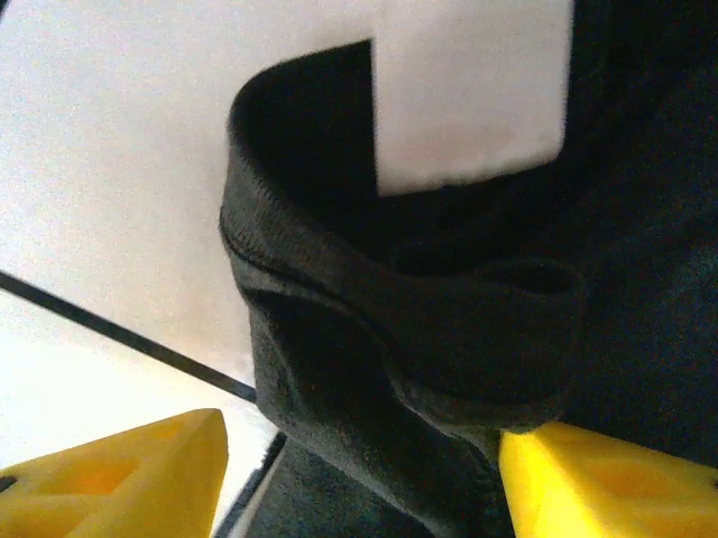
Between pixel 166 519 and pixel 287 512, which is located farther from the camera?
pixel 287 512

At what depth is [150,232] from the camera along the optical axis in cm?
10.4

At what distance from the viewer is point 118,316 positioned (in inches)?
4.19

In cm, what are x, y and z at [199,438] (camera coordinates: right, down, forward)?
(-2.9, 3.0, 8.0)

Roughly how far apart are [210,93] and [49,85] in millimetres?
33

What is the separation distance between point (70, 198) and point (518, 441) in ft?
0.355

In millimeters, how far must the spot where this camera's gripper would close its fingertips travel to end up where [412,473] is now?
14

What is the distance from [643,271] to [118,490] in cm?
11.3

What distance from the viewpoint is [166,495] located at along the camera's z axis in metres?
0.067

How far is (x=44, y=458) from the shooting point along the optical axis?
2.75 inches

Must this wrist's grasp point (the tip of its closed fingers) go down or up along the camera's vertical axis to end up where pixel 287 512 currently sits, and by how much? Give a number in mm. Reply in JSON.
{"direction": "down", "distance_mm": 30}

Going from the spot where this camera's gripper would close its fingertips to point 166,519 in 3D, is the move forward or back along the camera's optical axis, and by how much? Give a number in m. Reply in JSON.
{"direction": "back", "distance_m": 0.026}

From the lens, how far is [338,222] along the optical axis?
0.323 ft

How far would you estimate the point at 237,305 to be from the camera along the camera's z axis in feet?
0.363

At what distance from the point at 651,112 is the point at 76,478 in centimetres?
13.4

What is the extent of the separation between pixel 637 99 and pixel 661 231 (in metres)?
0.031

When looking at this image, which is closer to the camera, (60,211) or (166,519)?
(166,519)

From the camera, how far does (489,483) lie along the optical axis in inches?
4.09

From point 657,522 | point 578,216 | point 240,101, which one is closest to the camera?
point 657,522

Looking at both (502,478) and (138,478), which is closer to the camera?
(138,478)

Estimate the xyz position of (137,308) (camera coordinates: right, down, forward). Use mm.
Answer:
(-53, 9, 107)

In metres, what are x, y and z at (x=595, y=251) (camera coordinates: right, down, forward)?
(0.055, -0.005, 0.102)

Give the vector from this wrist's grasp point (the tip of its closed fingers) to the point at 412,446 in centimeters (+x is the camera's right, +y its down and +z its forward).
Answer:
(1.1, 0.3, 0.1)

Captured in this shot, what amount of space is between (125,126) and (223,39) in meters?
0.029

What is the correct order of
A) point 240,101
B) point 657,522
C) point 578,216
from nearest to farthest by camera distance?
point 657,522
point 240,101
point 578,216

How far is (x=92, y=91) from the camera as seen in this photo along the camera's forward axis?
9.5 centimetres

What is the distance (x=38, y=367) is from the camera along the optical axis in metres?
0.106
